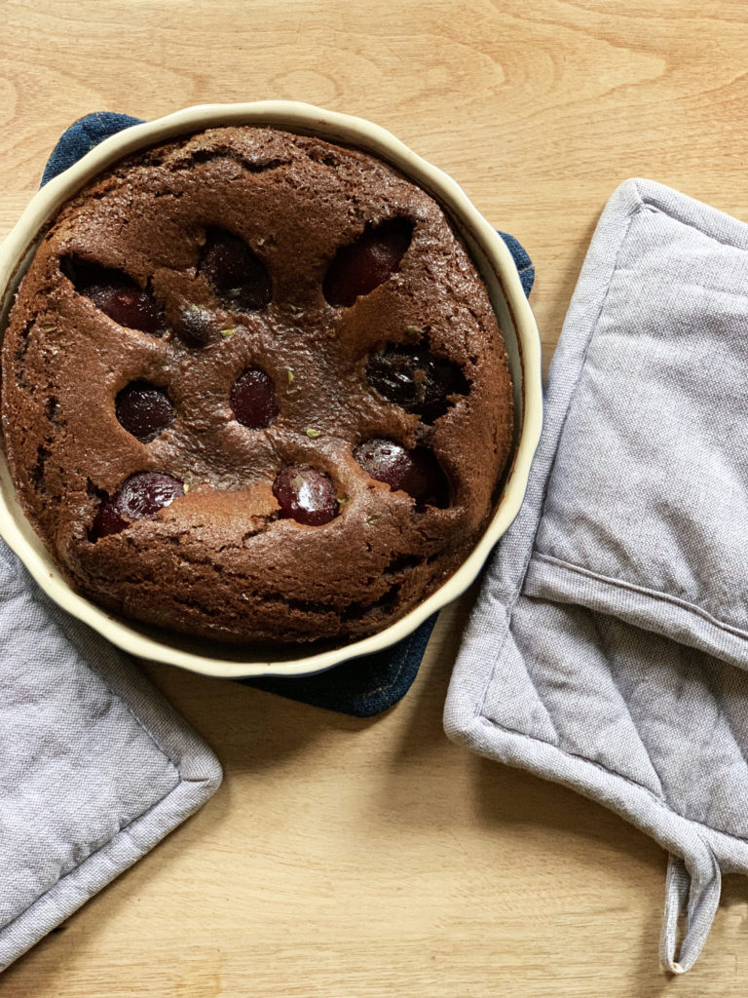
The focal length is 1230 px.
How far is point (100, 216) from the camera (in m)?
0.456
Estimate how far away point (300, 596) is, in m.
0.450
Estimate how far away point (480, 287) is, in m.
0.472
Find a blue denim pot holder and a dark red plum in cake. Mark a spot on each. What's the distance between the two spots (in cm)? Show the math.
Blue denim pot holder: at (371, 670), depth ≈ 51.3 cm
Dark red plum in cake: at (135, 502), depth ≈ 45.2 cm
Gap in the image plane ≈ 11.1 cm
Depth gap = 51.3 − 45.2 = 6.1 cm
Distance = √(gap in the image plane² + depth gap²) = √(11.1² + 6.1²) = 12.7 cm
